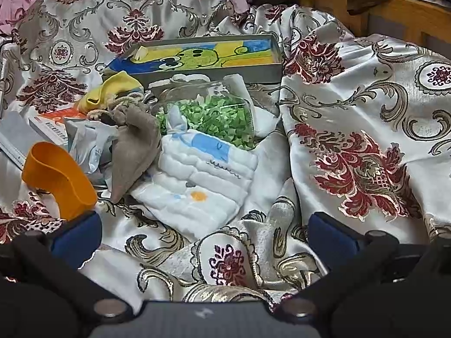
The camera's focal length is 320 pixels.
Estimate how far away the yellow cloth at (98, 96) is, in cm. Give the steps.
Physical span ~ 10.1 cm
Opposite edges: (76, 106), (136, 79)
Span in pixels = sqrt((136 - 76)**2 + (106 - 79)**2) = 66 px
Depth = focal length * physical span / span in pixels = 320 * 10.1 / 66 = 49.0 cm
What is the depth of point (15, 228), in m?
0.24
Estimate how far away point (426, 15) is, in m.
0.46
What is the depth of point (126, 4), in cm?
84.4
